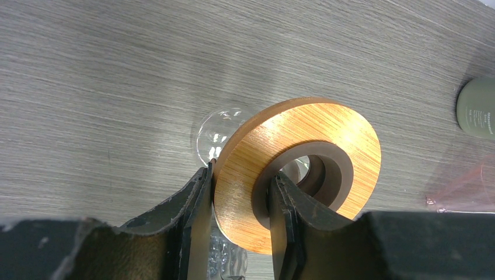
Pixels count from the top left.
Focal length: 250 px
the round wooden collar at pixel (327, 125) left-right relation to gripper: Right.
the round wooden collar at pixel (327, 125) distance to camera: 12.5 cm.
